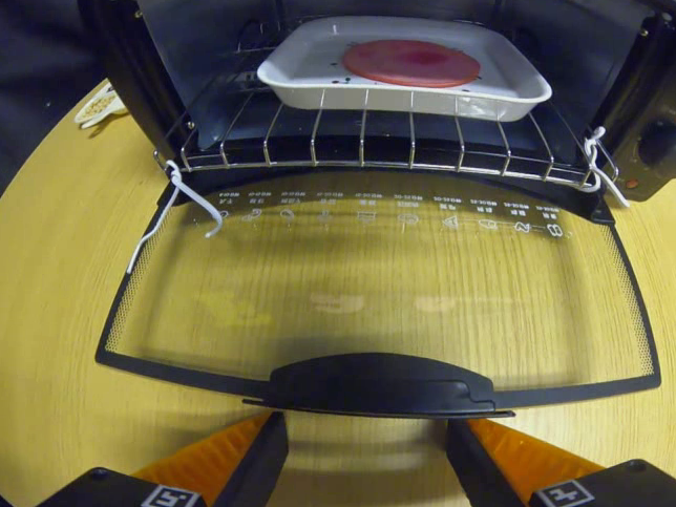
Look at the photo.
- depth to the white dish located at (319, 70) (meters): 0.186
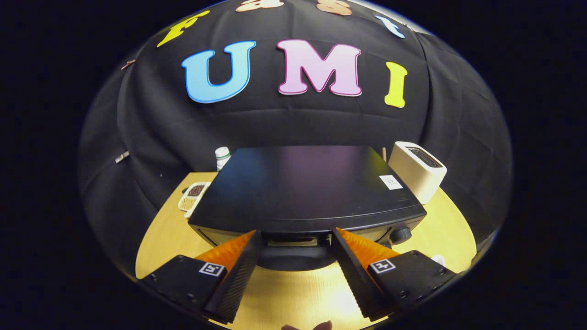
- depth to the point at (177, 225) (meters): 0.315
